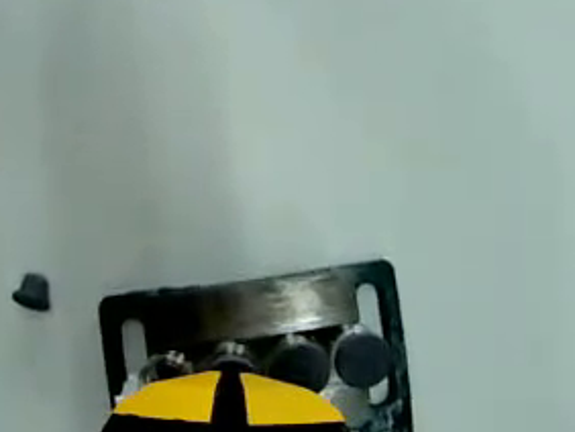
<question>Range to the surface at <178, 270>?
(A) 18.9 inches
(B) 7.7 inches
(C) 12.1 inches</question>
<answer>B</answer>
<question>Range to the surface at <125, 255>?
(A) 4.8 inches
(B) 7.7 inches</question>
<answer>B</answer>
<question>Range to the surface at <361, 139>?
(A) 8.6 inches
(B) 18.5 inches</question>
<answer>A</answer>
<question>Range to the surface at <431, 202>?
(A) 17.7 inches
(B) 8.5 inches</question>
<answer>B</answer>
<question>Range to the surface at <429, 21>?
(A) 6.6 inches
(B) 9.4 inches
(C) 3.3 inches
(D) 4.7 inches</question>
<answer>B</answer>
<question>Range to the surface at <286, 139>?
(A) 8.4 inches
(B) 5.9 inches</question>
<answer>A</answer>
